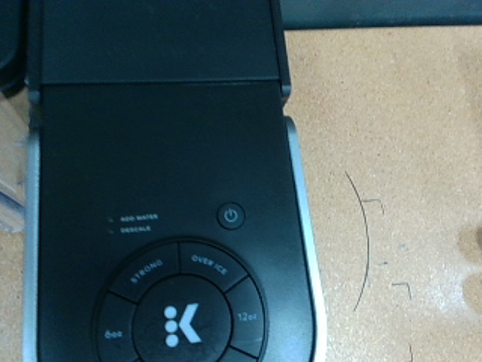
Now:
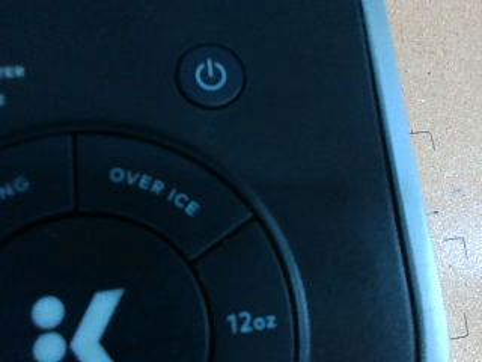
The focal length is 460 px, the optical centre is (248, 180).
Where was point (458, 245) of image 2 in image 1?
[403, 288]
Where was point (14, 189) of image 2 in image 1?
[156, 264]
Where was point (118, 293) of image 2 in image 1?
[196, 305]
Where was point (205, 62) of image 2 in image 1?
[228, 209]
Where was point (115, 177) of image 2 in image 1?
[194, 259]
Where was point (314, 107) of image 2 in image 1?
[273, 228]
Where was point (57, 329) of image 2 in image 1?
[174, 318]
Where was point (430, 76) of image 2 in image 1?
[379, 156]
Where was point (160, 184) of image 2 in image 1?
[211, 261]
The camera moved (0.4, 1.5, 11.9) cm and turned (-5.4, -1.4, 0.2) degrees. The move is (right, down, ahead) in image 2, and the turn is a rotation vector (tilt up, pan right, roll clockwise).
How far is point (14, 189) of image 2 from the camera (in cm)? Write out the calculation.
Same point in image 1: (156, 264)
Lens distortion: small
Without the rotation = (156, 264) rotated by (5.4, 1.4, -0.2) degrees = (169, 220)
Parallax in x = 169 - 14 = 155 px
Pixels from centre = 169 - 248 = -79 px
Depth = (focal length · move right - pixels from centre · move ahead) / parallax = (460 · 0.4 - (-79) · 11.9) / 155 = (184 - (-940.1)) / 155 = 1124.1 / 155 = 7.3 cm
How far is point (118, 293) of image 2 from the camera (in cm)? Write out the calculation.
Same point in image 1: (196, 305)
Lens distortion: small
Without the rotation = (196, 305) rotated by (5.4, 1.4, -0.2) degrees = (209, 259)
Parallax in x = 209 - 118 = 91 px
Pixels from centre = 209 - 248 = -39 px
Depth = (focal length · move right - pixels from centre · move ahead) / parallax = (460 · 0.4 - (-39) · 11.9) / 91 = (184 - (-464.1)) / 91 = 648.1 / 91 = 7.1 cm
